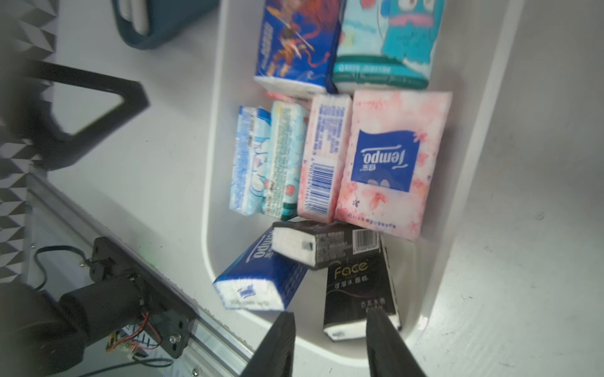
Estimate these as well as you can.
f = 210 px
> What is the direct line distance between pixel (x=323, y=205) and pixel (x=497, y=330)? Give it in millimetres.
163
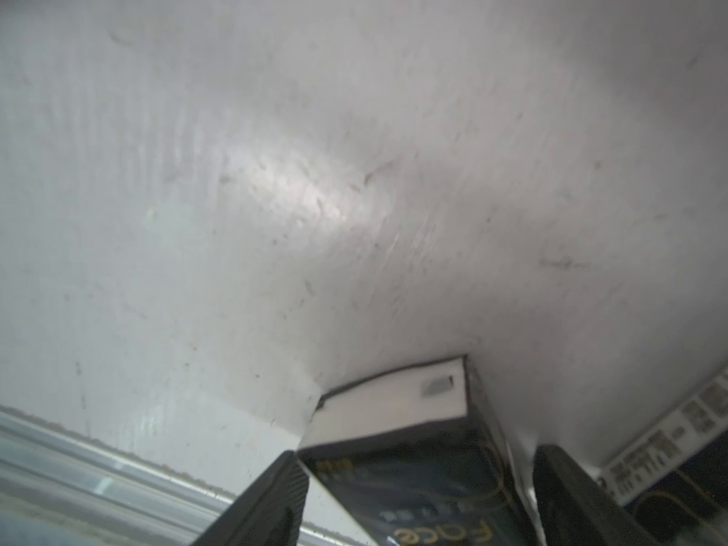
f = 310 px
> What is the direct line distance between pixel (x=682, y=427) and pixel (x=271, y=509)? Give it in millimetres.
104
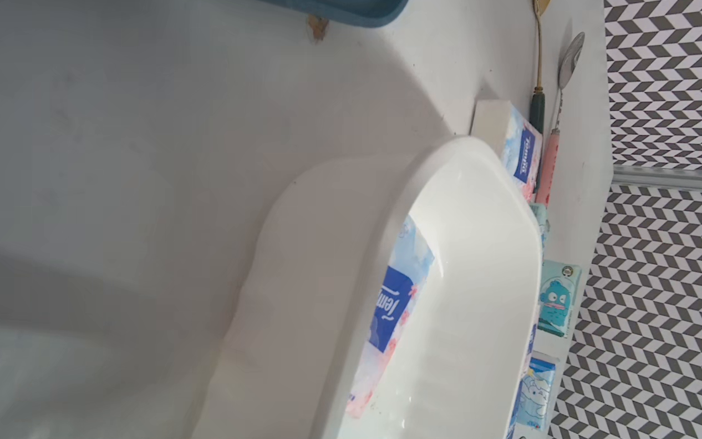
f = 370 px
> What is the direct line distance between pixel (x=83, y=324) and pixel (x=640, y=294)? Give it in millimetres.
920
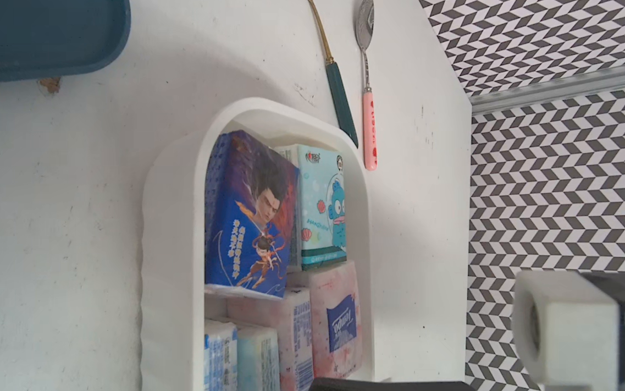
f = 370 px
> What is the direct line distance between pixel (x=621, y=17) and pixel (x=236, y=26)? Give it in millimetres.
701
